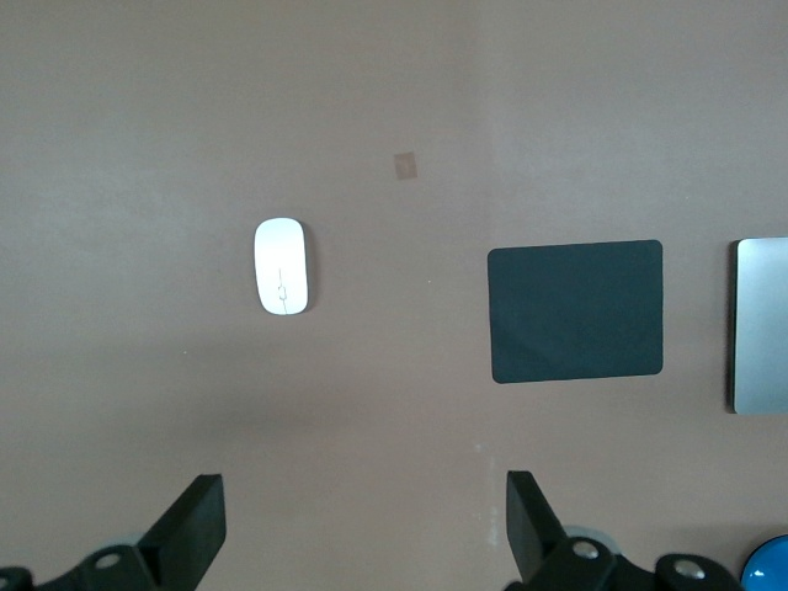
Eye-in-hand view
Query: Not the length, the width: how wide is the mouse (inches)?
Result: Looks like 2.3 inches.
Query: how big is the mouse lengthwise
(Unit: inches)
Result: My estimate is 4.4 inches.
